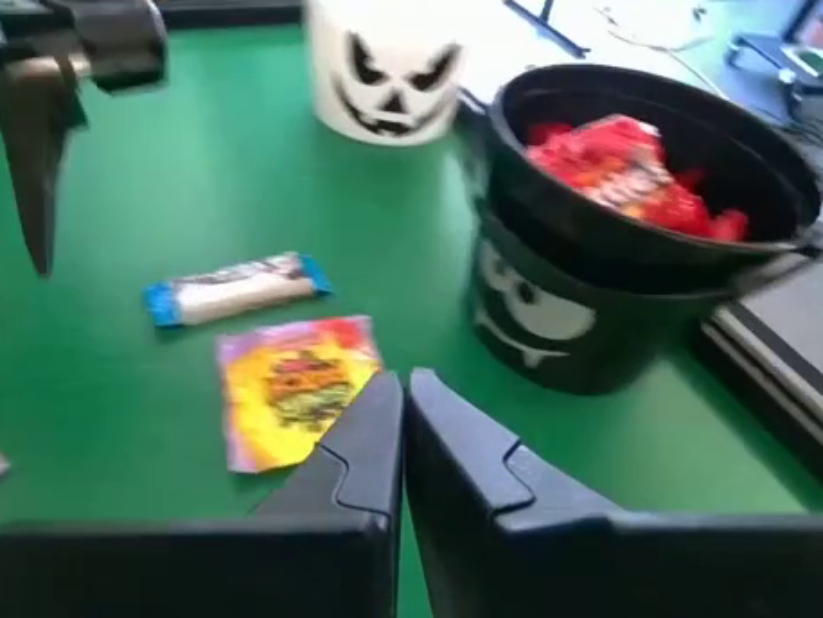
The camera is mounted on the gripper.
**Question:** So how far is the yellow-and-pink packet at (292, 383) from the bar at (238, 290)?
**Answer:** about 67 millimetres

**Question:** What's the end-to-end length of the bar?
**Answer:** about 93 millimetres

**Question:** distance from camera to the yellow-and-pink packet?
**Answer:** about 265 millimetres

